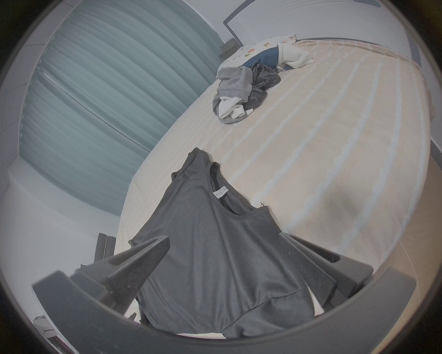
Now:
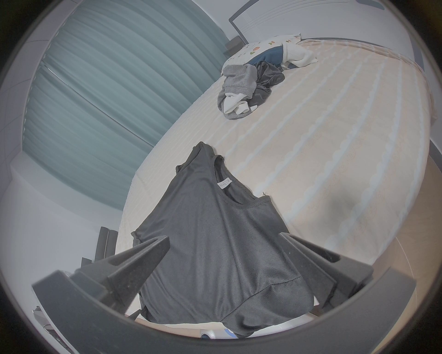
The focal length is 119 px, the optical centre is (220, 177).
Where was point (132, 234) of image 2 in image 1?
[130, 242]
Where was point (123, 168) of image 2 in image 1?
[120, 173]
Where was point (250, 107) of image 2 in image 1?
[246, 111]
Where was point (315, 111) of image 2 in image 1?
[314, 114]
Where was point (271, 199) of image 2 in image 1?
[269, 210]
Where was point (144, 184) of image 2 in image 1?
[141, 190]
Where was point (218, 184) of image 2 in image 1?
[214, 193]
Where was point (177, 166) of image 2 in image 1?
[173, 173]
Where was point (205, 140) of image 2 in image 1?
[200, 145]
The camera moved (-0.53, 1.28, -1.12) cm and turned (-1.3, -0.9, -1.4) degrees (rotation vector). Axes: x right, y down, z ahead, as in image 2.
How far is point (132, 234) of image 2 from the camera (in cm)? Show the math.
Same point in image 1: (130, 242)
Lens distortion: too large to triangulate
Estimated depth ≈ 49.2 cm
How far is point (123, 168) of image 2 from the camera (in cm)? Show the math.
Same point in image 1: (120, 173)
Lens distortion: too large to triangulate
Estimated depth ≈ 155.4 cm
